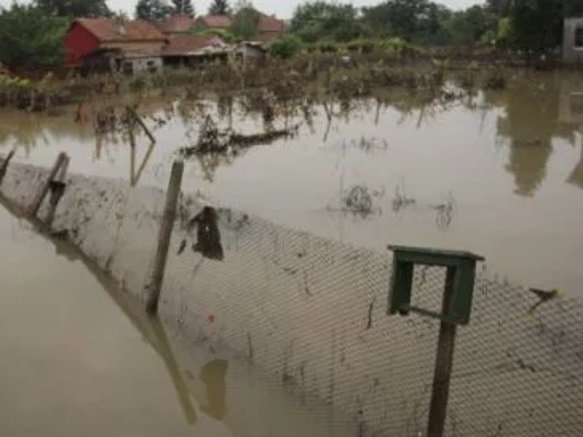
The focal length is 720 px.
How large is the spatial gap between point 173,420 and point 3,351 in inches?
77.2

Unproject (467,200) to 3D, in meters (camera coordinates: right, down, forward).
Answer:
(2.68, -0.28, 11.31)

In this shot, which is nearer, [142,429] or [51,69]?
[142,429]

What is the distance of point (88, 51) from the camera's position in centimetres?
4094

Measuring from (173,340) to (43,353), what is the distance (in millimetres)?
1160

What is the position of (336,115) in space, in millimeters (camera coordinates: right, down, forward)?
(1283, -2991, 21153)

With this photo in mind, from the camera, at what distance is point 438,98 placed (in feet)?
84.7

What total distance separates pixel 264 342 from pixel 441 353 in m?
2.42

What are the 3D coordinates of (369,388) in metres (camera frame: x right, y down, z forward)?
(0.59, 1.29, 5.51)

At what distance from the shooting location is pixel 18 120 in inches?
875

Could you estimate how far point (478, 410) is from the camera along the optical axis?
16.8ft

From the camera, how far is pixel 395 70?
35272mm

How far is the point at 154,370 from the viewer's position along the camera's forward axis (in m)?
6.06

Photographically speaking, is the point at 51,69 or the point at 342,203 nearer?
the point at 342,203

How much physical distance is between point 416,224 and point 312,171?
394 cm

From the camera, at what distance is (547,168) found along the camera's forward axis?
13841 millimetres

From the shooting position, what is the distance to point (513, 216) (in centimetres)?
1036

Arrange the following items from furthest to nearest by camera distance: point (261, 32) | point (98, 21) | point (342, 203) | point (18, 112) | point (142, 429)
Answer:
point (261, 32)
point (98, 21)
point (18, 112)
point (342, 203)
point (142, 429)

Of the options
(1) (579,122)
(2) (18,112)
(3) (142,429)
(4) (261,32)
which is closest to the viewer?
(3) (142,429)

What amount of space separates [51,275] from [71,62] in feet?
118

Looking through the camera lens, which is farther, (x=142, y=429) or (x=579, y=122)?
(x=579, y=122)

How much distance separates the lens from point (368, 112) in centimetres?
2224

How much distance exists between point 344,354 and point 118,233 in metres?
4.45
